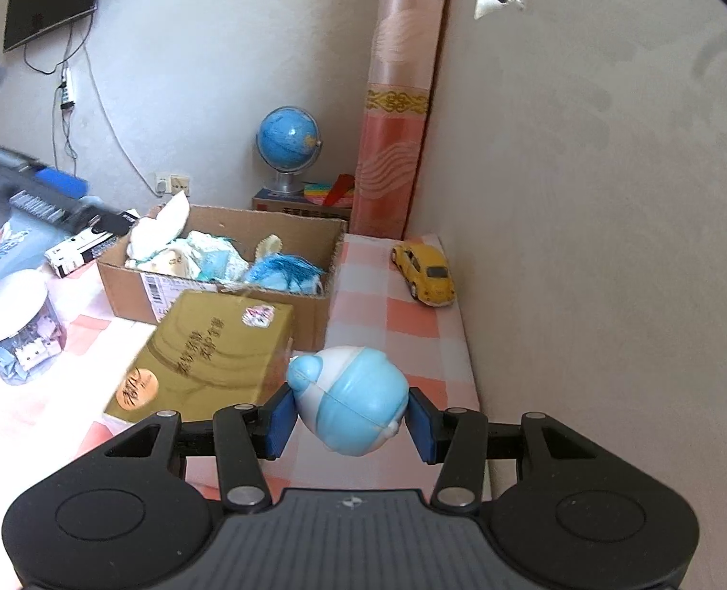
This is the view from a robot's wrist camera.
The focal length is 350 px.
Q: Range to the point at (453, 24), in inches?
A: 22.2
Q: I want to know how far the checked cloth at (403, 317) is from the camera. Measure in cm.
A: 36.8
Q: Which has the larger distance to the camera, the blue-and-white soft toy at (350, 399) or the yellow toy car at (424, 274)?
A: yellow toy car
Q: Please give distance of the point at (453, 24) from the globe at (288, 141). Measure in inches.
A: 23.7
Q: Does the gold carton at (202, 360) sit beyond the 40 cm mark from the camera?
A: Nope.
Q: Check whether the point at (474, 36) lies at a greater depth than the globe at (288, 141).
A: Nope.
